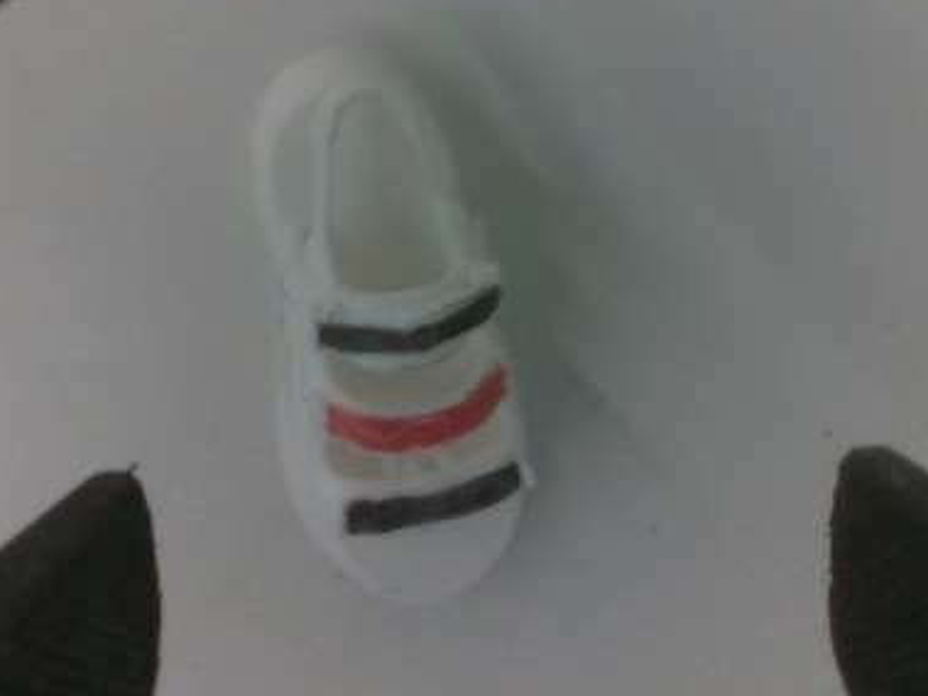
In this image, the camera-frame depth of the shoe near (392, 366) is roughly 10.1 inches.
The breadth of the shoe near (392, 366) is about 2.1 inches.
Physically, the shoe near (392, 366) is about 5.4 inches in length.
